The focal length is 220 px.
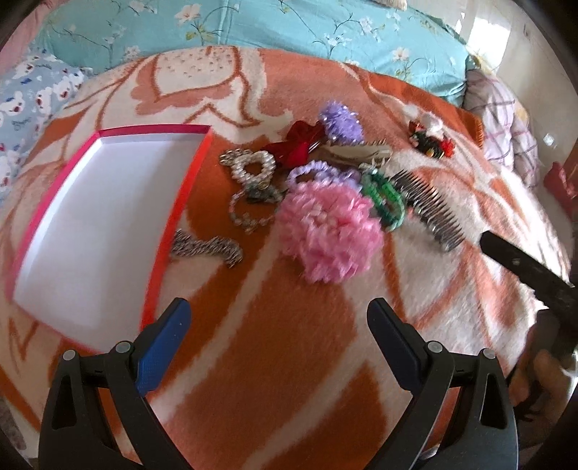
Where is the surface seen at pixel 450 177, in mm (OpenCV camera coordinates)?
(301, -103, 292)

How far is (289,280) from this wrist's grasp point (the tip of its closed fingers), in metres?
0.056

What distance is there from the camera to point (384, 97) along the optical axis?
1.364 ft

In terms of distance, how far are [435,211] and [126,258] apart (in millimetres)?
332

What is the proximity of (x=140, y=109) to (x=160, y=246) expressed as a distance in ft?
1.096

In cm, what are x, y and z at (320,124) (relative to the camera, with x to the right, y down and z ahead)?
(6.3, -16.6, 29.4)

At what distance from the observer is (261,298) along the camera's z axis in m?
0.185

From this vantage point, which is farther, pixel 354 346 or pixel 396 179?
pixel 396 179

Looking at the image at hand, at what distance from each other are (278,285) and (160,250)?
4.07 inches

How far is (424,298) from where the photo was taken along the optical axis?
168 mm

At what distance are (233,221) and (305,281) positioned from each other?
0.105 metres

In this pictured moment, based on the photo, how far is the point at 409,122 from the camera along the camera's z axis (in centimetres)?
34.7

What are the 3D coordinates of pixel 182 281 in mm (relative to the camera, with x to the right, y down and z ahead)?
(-88, 41, 188)

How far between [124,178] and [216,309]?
8.10 inches

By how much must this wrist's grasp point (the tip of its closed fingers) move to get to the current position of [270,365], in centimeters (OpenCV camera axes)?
(-0.6, 6.2, 1.8)

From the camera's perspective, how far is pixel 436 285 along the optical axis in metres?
0.176

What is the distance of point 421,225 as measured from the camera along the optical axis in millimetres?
225

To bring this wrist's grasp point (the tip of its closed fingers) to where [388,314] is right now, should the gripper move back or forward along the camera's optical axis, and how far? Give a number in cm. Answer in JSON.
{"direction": "back", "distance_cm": 4.2}

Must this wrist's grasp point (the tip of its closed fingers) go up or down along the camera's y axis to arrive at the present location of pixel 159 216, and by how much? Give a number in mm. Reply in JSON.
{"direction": "up", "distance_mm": 57}

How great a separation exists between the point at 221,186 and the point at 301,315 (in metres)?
0.177

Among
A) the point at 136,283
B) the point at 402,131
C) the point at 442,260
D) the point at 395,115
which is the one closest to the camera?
the point at 136,283

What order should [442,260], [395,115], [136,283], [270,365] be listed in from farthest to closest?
1. [395,115]
2. [442,260]
3. [136,283]
4. [270,365]

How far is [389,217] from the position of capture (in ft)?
0.693

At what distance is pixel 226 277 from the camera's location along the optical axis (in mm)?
201

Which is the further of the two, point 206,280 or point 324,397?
point 206,280

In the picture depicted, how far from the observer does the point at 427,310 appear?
16.2 cm

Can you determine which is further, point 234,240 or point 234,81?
point 234,81
